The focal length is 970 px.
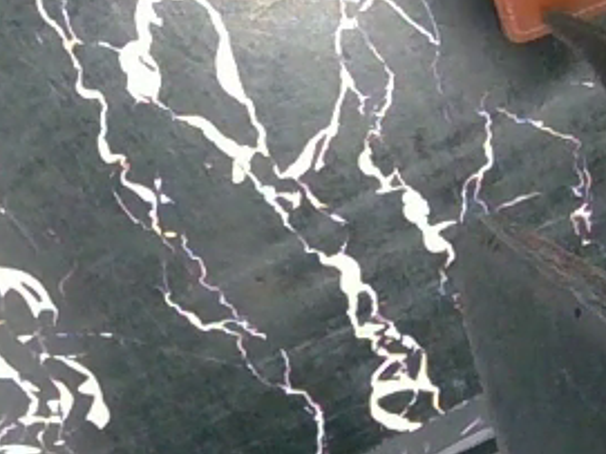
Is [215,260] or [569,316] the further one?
[215,260]

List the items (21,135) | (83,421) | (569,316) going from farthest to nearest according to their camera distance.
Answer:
(83,421), (21,135), (569,316)

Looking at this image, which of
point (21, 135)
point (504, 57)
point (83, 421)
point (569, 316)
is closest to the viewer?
point (569, 316)

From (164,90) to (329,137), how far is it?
0.195 ft

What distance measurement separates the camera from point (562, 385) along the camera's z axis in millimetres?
117

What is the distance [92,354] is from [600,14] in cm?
21.2

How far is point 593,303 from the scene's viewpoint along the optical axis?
0.354 feet

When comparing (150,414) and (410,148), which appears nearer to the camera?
(410,148)

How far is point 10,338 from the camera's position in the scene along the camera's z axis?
0.340 m

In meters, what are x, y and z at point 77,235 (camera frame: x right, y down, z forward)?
(-0.077, 0.003, 0.326)

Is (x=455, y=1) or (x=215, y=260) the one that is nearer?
(x=455, y=1)

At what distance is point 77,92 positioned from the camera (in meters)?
0.302

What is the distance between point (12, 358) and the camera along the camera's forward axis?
0.344 m

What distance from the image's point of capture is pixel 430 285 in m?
0.369

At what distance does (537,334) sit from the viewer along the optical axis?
0.405 feet

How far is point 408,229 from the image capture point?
35.5 centimetres

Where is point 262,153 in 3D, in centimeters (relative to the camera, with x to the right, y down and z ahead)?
(-1.4, -2.5, 32.8)

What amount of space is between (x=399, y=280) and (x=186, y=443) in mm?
103

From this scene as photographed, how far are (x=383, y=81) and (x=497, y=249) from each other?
19.5 centimetres

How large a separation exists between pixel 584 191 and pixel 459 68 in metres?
0.072

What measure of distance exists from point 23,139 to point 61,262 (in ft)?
0.156

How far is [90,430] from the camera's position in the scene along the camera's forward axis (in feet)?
1.200

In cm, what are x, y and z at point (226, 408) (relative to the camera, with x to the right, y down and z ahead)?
(-3.0, 6.8, 37.5)
